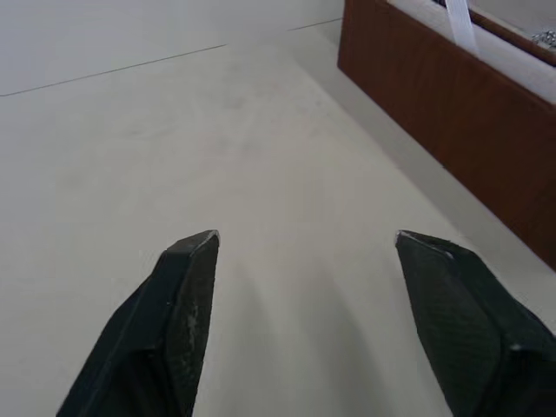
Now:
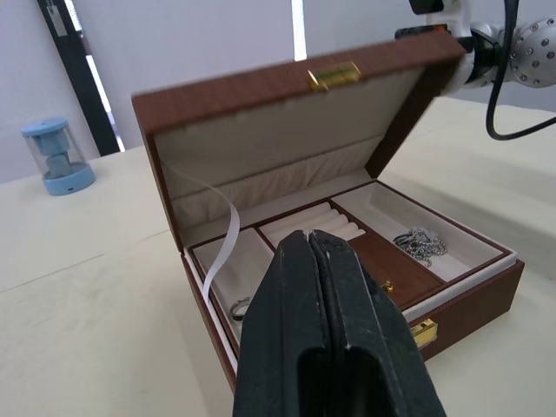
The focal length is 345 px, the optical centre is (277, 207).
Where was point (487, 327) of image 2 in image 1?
out of view
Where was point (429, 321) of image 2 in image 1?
out of view
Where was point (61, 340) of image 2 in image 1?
[211, 172]
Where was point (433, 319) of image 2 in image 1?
out of view
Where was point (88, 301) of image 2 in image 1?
[233, 117]
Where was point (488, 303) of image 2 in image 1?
out of view
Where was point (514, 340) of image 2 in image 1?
out of view
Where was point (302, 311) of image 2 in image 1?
on the gripper
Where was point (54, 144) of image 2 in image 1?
out of view
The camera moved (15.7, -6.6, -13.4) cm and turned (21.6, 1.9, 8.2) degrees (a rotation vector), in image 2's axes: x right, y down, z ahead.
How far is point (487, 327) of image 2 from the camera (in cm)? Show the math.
Same point in image 1: out of view, so can't triangulate
Depth by eye ~ 25.8 cm
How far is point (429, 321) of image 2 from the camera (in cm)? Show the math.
Same point in image 1: out of view, so can't triangulate
Depth by eye ~ 21.5 cm
